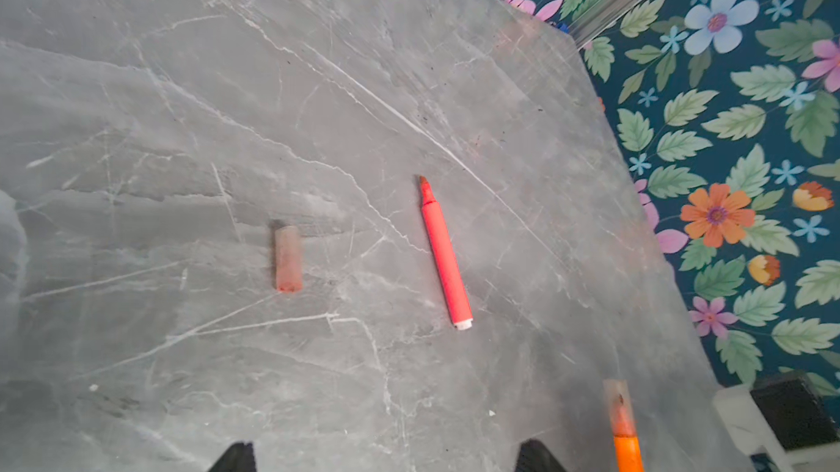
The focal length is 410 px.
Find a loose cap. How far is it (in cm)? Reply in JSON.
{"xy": [287, 259], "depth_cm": 24.9}
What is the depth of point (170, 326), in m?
0.212
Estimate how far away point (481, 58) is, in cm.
50.3
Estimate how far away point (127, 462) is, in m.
0.184
